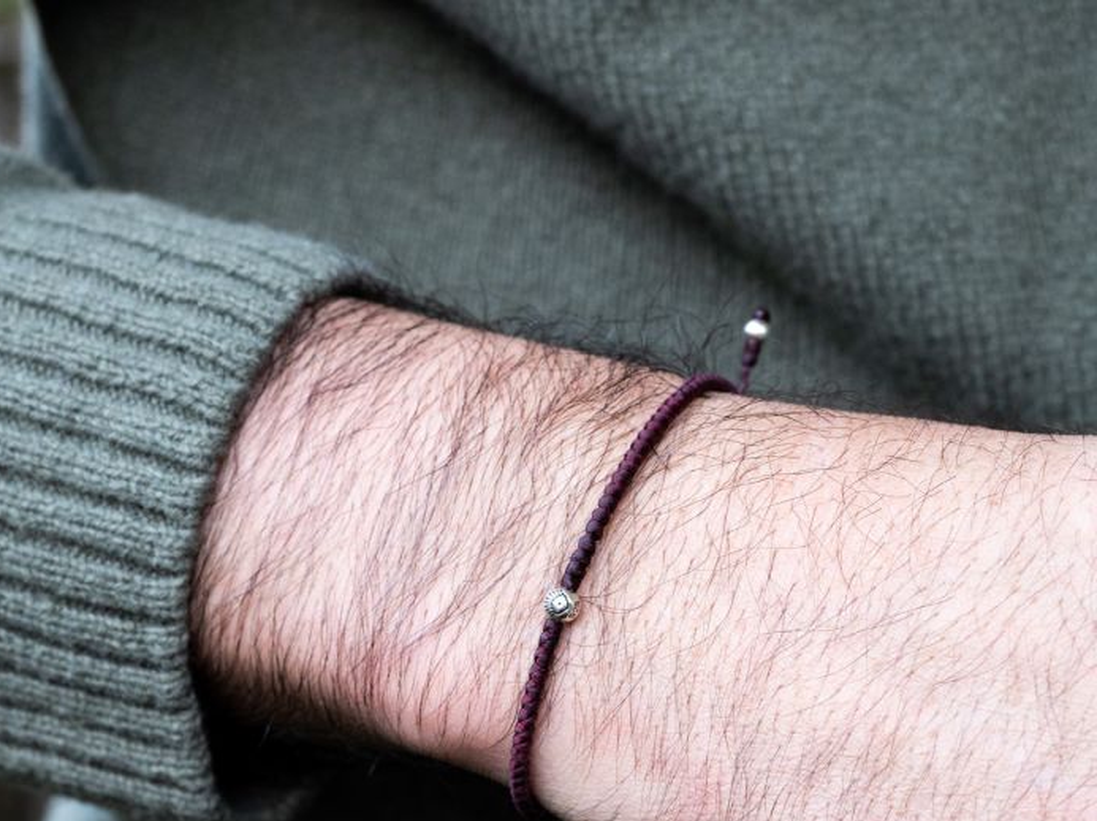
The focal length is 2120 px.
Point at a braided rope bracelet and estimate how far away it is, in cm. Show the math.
Pixel: (584, 554)
Edge pixels: (508, 791), (760, 307)
Size in pixels = √((760 - 508)² + (791 - 307)²) = 546 px
Actual size ≈ 7.4 cm
Depth = focal length · actual size / size in pixels = 2120 · 7.4 / 546 = 28.7 cm
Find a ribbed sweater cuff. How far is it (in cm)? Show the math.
Pixel: (70, 486)
Edge pixels: (13, 775), (122, 196)
Size in pixels = √((122 - 13)² + (775 - 196)²) = 589 px
Actual size ≈ 8.5 cm
Depth = focal length · actual size / size in pixels = 2120 · 8.5 / 589 = 30.6 cm
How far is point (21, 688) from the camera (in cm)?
31.6
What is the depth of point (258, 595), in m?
0.300
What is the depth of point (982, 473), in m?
0.274
